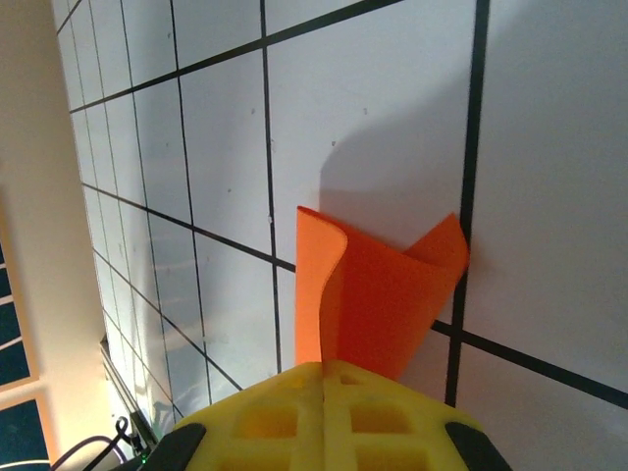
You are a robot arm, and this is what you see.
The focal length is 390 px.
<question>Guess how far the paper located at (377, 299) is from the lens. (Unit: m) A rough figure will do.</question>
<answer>It's roughly 0.13 metres from the lens.</answer>
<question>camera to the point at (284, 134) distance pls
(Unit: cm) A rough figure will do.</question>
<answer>17 centimetres, roughly.</answer>
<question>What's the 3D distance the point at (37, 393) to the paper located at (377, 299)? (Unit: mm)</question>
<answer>Roughly 769 millimetres.</answer>
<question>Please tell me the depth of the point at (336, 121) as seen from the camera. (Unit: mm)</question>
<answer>I'd say 143 millimetres.</answer>
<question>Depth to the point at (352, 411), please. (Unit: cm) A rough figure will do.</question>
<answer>Roughly 7 centimetres.</answer>
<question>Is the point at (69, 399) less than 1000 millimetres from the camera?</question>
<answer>Yes</answer>
